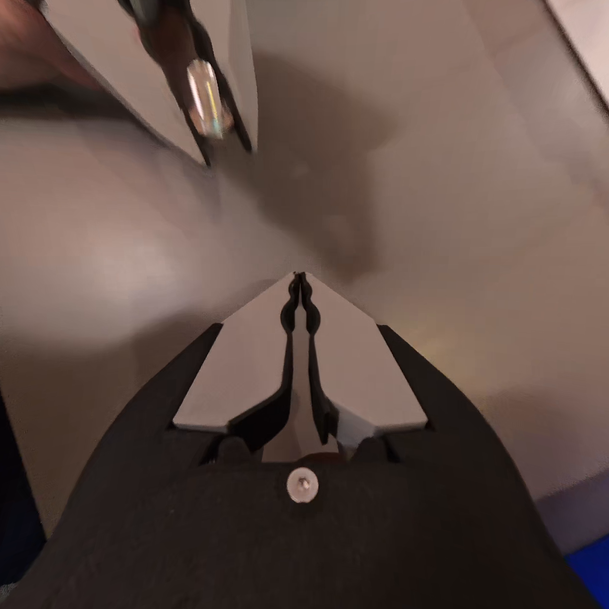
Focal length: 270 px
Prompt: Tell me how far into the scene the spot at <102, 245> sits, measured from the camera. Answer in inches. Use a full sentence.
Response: The camera is separated from the spot at <102, 245> by 7.9 in.

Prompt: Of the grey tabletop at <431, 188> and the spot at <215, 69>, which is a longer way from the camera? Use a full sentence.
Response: Out of the grey tabletop at <431, 188> and the spot at <215, 69>, the one further from the camera is the grey tabletop at <431, 188>.

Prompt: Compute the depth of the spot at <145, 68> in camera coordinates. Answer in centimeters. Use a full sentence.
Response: The camera is separated from the spot at <145, 68> by 8.4 cm.

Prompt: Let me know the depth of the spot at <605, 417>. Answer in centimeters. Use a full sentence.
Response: The estimated depth of the spot at <605, 417> from the camera is 19.0 cm.

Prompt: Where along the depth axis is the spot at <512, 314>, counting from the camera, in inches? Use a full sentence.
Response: The depth of the spot at <512, 314> is 7.8 in.

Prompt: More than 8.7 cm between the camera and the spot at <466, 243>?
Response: Yes.

